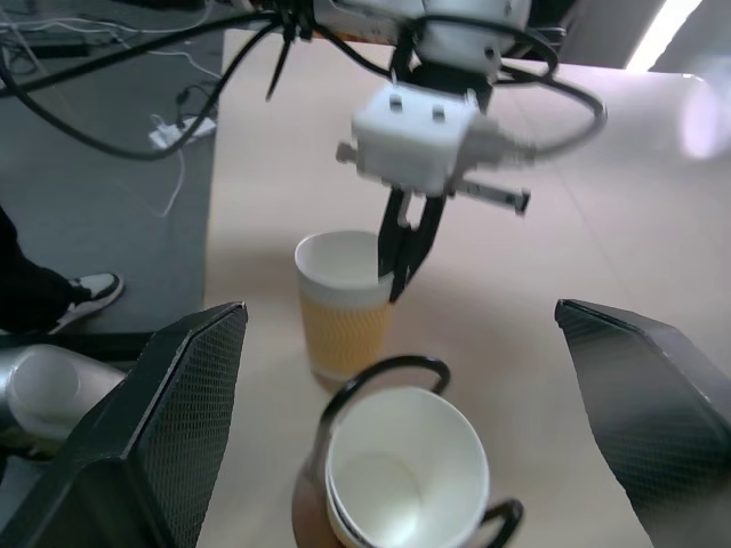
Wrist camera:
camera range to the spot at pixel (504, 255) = 42.7 centimetres
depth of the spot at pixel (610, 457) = 8.1 centimetres
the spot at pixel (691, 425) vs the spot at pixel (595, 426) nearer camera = the spot at pixel (691, 425)
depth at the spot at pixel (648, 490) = 7.1 centimetres
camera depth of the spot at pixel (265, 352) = 33.2 centimetres
